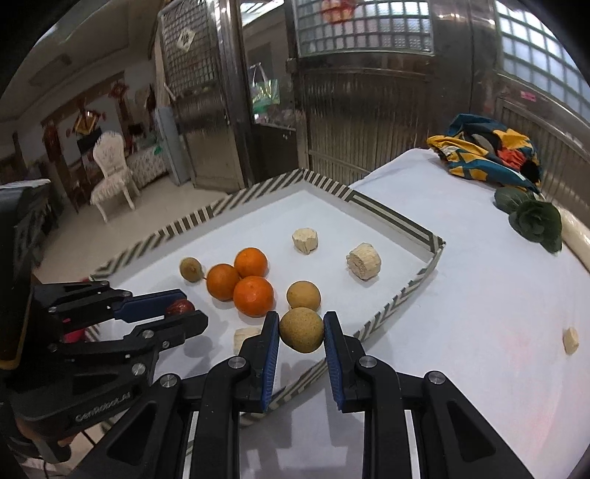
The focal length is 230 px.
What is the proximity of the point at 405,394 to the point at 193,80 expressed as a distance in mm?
2156

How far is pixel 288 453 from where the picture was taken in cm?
11.0

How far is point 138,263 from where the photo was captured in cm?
23.1

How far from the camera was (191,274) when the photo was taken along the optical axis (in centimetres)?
21.0

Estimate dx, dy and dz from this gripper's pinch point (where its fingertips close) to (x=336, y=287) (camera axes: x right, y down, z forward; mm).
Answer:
(36, -13, 74)

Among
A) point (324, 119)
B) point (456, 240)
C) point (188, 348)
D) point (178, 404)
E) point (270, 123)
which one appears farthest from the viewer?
point (270, 123)

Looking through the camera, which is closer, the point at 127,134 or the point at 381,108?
the point at 381,108

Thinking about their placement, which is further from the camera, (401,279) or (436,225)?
(436,225)

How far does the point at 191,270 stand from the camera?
0.209 metres

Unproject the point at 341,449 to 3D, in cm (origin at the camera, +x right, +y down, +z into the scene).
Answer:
(2.9, 12.3, 10.9)

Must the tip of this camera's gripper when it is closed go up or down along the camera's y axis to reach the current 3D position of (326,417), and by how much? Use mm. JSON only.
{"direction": "down", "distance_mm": 69}

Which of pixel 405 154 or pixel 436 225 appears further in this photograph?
pixel 405 154

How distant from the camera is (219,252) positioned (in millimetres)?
249

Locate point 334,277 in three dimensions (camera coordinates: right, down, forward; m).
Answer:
(0.036, 0.014, 0.212)

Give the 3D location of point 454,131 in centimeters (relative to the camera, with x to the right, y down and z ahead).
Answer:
(40.2, -33.3, 40.4)

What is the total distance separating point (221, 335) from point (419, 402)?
15.8 cm

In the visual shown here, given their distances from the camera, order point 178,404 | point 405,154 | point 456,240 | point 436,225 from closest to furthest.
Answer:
point 178,404
point 456,240
point 436,225
point 405,154

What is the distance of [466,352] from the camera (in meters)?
0.142

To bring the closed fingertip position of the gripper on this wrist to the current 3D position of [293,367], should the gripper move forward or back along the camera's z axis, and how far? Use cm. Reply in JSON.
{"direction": "forward", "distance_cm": 2.5}

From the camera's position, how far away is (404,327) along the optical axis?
0.555 feet

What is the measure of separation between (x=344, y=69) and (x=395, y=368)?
0.944m

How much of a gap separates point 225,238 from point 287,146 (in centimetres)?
131.5

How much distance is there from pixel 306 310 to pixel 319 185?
23.1 centimetres

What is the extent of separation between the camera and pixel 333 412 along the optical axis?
0.129 metres

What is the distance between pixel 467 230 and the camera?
9.70 inches

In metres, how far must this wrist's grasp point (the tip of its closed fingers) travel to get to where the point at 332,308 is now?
0.066

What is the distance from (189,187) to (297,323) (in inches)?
105.36
